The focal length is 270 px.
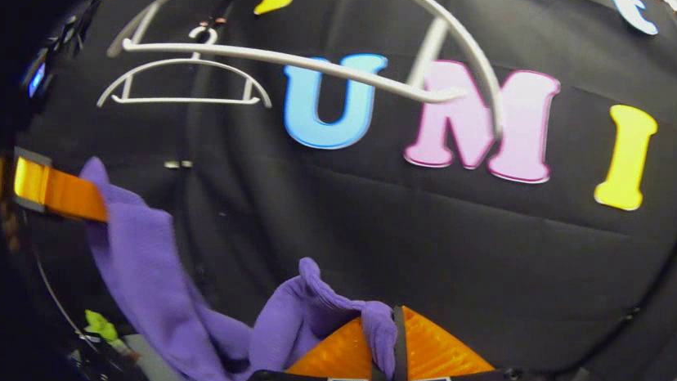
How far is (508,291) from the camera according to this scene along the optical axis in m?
0.497

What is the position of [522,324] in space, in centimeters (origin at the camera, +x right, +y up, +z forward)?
(47.7, -42.5, 48.7)

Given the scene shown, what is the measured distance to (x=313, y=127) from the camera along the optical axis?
2.159 ft

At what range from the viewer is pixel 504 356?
51.6cm

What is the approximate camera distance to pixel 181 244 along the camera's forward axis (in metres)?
0.870

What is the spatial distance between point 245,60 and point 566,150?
99.3 cm

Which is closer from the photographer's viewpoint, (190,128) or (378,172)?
(378,172)

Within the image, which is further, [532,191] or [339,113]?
[339,113]

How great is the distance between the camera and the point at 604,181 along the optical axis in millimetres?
369

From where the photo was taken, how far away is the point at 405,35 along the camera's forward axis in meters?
0.539

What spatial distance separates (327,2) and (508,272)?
100.4cm

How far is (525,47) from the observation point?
407 mm

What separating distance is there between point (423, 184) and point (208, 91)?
83.8cm

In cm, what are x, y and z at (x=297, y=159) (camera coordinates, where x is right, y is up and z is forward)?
(-11.4, 9.3, 69.9)

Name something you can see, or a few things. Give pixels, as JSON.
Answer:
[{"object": "hanger", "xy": [303, 60]}, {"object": "purple garment", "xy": [149, 274]}]

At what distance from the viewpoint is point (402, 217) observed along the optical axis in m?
0.588

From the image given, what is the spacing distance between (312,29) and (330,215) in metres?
0.623

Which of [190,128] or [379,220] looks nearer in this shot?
[379,220]
